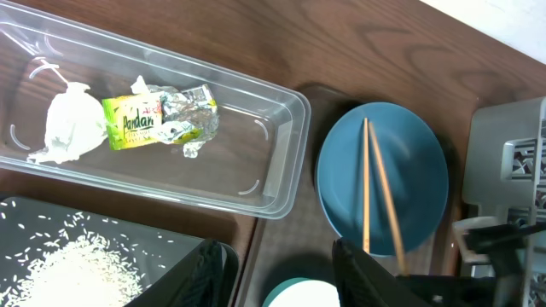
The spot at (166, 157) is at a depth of 33.7 centimetres.
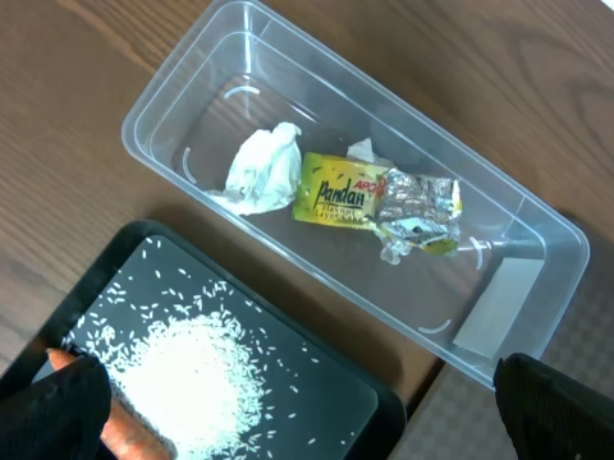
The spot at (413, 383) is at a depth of 37.4 centimetres.
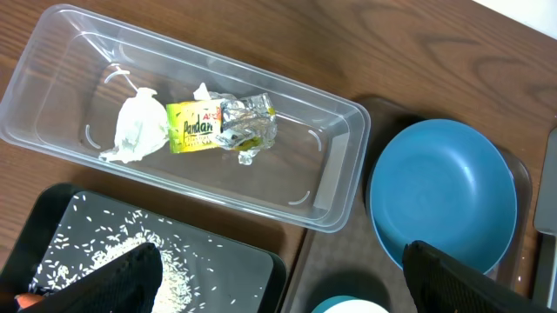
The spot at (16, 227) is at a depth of 31.2 centimetres.
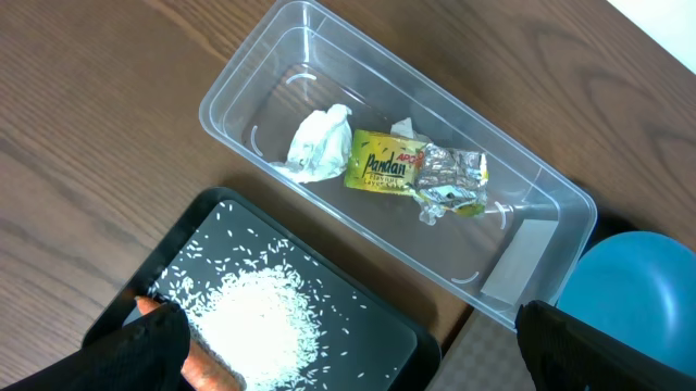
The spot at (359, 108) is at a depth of 37.5 centimetres.
